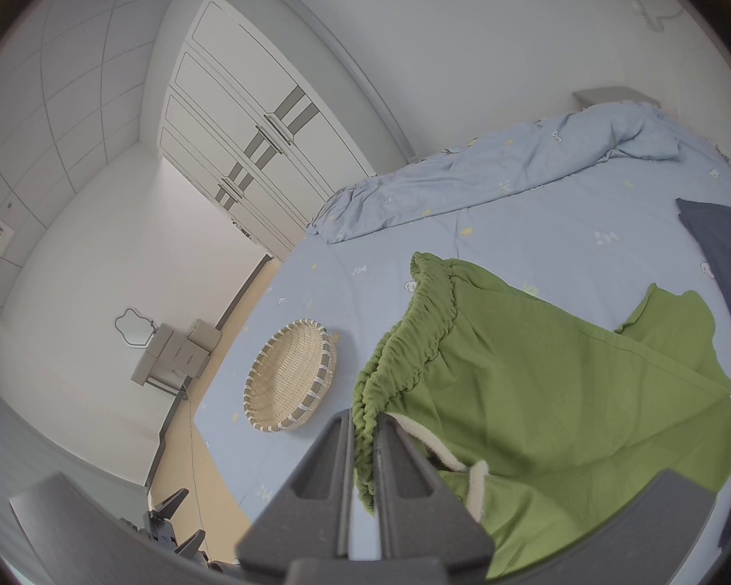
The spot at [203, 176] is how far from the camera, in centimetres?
It's roughly 139.5 centimetres from the lens.
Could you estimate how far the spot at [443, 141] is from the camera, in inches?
That's 50.1 inches.
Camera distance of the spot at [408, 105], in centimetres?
Around 114.7 centimetres.
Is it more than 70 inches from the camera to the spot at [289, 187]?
nope
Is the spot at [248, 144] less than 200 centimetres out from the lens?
yep
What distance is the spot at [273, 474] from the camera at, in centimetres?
The camera is 41.3 centimetres from the spot at [273, 474].
